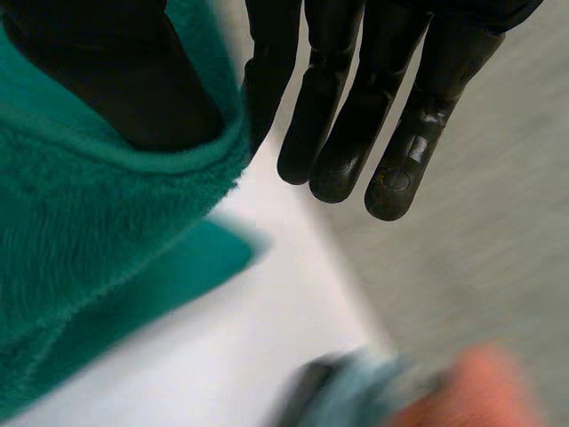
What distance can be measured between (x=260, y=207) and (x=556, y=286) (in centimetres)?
47.2

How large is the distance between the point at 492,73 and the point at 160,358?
2.012 ft

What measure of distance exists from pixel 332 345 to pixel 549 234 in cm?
38.4

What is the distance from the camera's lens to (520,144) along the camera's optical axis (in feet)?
1.778

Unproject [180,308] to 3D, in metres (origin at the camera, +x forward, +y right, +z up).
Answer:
(0.278, -0.080, -0.078)

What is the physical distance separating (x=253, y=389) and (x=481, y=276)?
45.5 cm

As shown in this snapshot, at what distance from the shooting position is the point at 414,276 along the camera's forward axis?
62.3 centimetres

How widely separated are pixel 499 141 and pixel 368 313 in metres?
0.355

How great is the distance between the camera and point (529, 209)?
542 millimetres

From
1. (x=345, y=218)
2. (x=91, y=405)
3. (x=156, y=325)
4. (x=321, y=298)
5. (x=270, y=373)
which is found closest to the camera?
(x=91, y=405)

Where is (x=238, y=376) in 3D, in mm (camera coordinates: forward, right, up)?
(290, -35, -138)

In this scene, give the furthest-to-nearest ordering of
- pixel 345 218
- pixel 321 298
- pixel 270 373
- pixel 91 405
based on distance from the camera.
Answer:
pixel 345 218 → pixel 321 298 → pixel 270 373 → pixel 91 405

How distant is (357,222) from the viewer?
66.3 centimetres

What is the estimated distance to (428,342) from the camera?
2.034 ft

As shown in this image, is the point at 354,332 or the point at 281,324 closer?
the point at 281,324

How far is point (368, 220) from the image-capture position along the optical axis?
0.654 m

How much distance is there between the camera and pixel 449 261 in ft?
1.960

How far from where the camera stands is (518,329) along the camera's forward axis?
1.832 feet

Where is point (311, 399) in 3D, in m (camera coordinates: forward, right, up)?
(0.318, 0.028, -0.173)

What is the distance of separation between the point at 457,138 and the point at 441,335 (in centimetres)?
34.2

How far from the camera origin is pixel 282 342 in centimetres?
36.1

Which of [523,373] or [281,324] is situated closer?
[281,324]

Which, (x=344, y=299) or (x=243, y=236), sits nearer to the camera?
(x=243, y=236)
